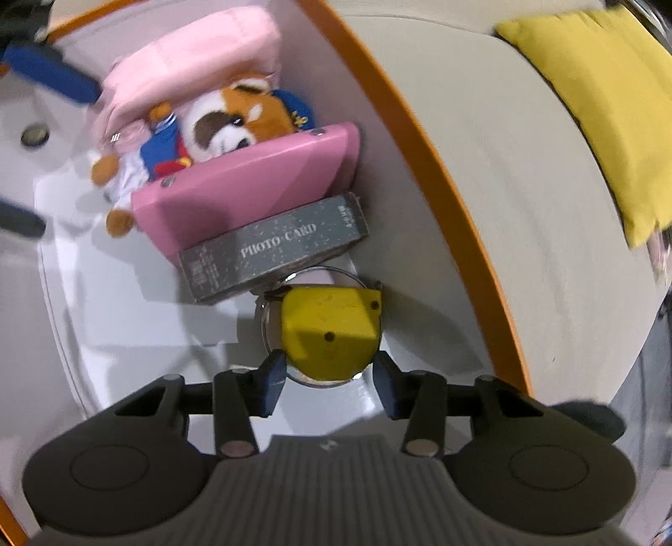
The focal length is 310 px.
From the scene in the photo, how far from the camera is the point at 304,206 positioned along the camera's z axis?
0.155 metres

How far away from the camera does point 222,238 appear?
142mm

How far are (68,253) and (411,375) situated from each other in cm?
20.6

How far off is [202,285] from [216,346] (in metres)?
0.045

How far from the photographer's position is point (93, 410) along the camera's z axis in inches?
5.62

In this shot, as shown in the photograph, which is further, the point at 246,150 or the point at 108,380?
the point at 108,380

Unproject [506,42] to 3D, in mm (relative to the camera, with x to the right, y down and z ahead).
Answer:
(284, -389, 333)

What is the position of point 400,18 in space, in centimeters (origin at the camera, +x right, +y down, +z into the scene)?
(8.6, -32.5, 27.7)

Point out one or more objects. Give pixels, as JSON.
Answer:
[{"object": "box", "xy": [441, 177]}]

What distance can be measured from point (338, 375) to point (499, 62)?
1.434 feet

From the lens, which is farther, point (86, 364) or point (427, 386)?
point (86, 364)

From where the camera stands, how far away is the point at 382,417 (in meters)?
0.178

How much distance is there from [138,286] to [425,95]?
27.8 centimetres

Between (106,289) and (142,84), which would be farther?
(106,289)

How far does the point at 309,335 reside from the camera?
149 mm

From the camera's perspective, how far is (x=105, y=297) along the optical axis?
0.501 ft

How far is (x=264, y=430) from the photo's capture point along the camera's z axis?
0.162 meters

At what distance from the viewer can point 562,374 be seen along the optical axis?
22.8cm
